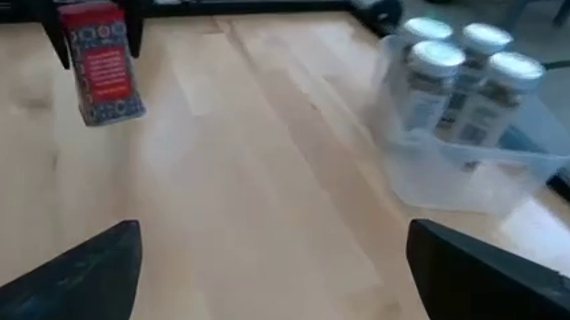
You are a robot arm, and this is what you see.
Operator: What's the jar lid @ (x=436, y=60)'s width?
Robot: Roughly 4.4 cm
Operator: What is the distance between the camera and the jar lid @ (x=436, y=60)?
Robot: Roughly 39.6 cm
